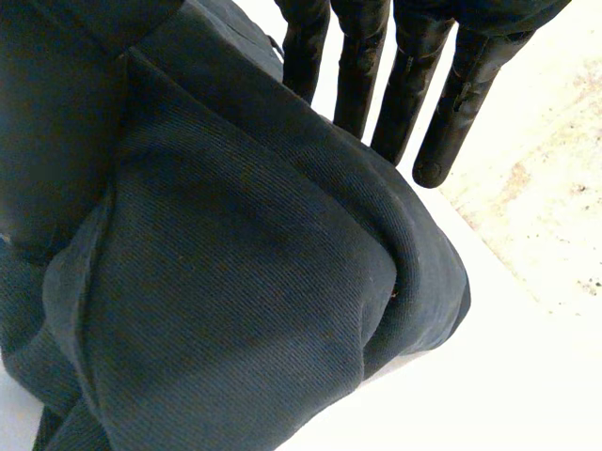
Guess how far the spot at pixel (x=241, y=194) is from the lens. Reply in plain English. From the lens, the spot at pixel (x=241, y=194) is about 3.4 in away.
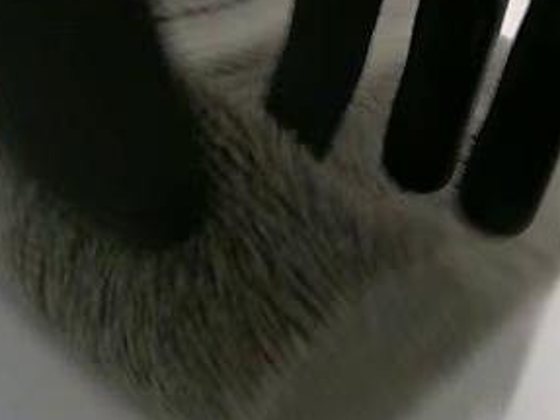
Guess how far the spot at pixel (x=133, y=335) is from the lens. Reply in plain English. From the lens, the spot at pixel (x=133, y=335) is about 5.1 in away.
